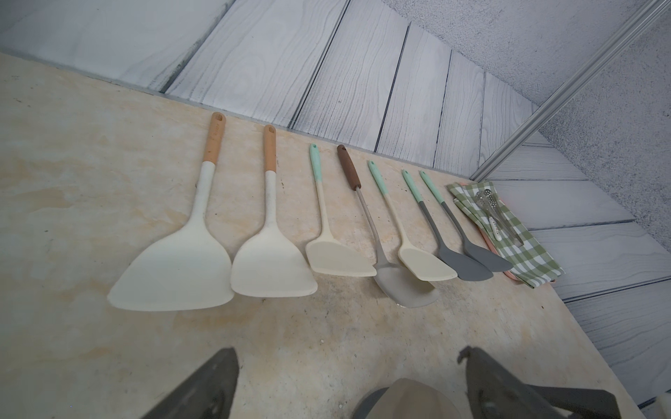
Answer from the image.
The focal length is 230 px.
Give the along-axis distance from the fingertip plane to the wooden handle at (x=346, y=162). About 42.5cm
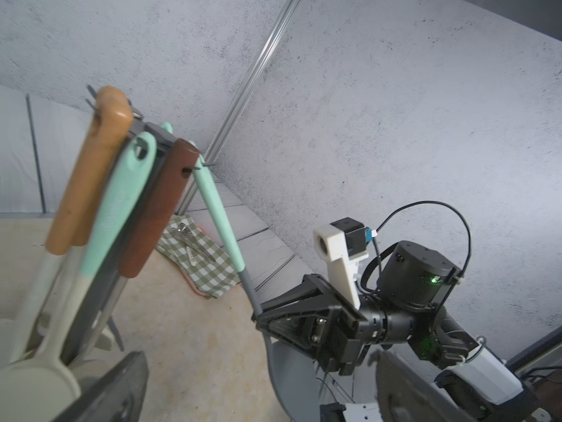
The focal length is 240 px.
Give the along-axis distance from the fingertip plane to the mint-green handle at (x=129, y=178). About 8.8cm
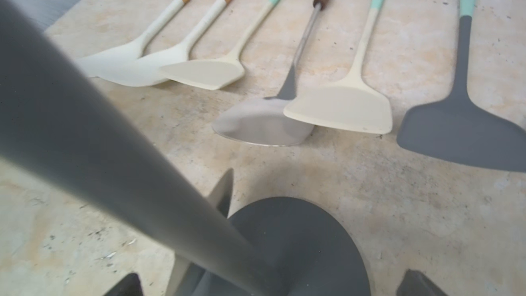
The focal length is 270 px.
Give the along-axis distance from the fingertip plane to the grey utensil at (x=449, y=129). About 13.4cm
